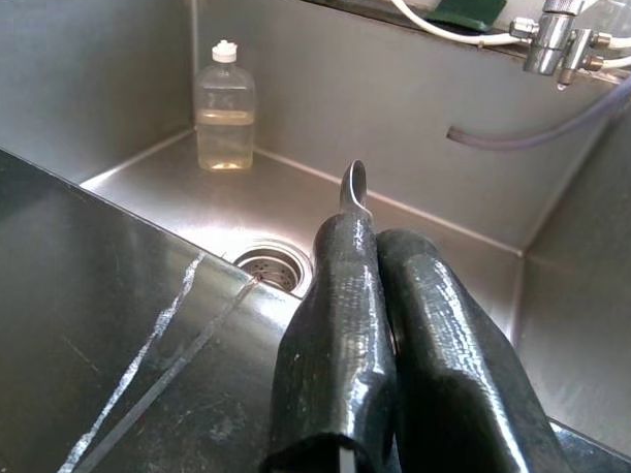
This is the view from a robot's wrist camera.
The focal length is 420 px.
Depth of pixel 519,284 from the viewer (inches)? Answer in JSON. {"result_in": 17.9}
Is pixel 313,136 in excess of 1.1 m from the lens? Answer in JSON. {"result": false}
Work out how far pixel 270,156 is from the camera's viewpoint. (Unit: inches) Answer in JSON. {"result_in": 23.8}
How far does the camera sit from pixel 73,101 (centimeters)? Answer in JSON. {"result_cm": 44.3}
